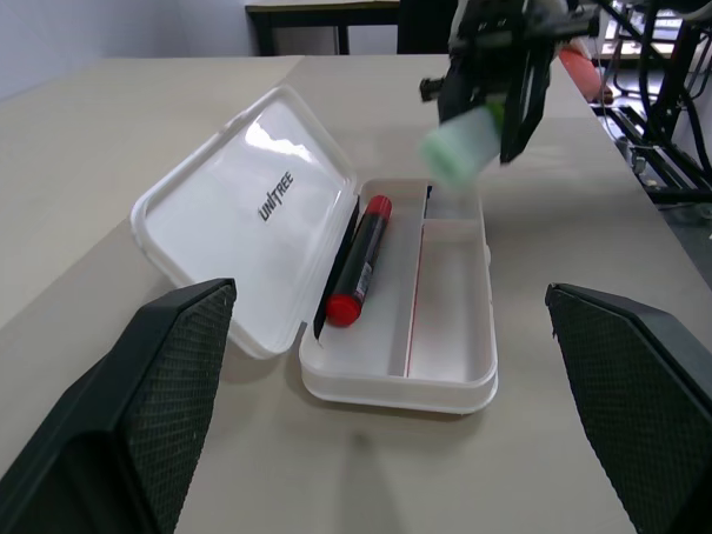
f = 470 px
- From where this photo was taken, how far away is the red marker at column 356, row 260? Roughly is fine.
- ~26 cm
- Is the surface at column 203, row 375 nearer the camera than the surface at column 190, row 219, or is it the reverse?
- the surface at column 203, row 375
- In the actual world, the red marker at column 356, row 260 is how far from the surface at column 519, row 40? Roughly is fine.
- ~15 cm
